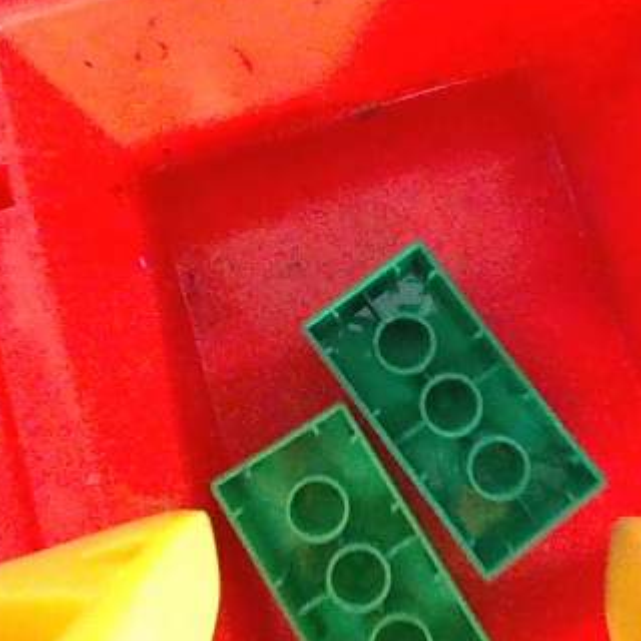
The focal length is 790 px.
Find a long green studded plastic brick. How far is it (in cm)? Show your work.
Location: (385, 625)
Edge pixels: (292, 621), (425, 540)
Size in pixels = √((425 - 292)² + (621 - 540)²) = 156 px
Physical size ≈ 3.1 cm
Depth = focal length × physical size / size in pixels = 790 × 3.1 / 156 = 15.7 cm
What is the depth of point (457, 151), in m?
0.195
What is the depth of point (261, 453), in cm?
15.9
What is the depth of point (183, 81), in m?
0.152
